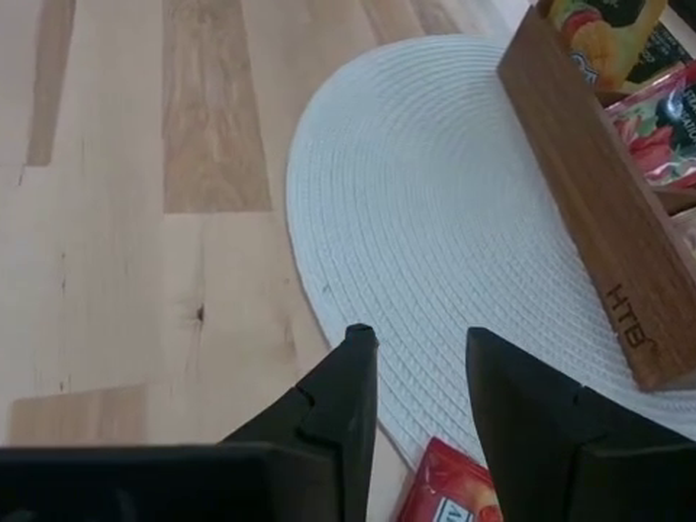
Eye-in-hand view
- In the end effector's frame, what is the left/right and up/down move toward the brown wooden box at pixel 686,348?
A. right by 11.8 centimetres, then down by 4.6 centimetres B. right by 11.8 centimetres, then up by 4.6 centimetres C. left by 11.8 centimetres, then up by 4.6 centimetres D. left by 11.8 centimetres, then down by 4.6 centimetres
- A
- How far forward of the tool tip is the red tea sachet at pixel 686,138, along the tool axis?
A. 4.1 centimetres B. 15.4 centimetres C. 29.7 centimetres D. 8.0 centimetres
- B
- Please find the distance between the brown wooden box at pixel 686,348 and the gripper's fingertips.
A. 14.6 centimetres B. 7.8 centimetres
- A
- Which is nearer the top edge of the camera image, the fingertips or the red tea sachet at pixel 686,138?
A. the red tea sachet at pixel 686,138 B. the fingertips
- A
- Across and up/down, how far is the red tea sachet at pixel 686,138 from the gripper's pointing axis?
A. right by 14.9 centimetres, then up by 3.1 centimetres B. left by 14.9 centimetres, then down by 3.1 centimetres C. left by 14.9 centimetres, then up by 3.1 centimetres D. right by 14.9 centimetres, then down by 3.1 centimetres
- A
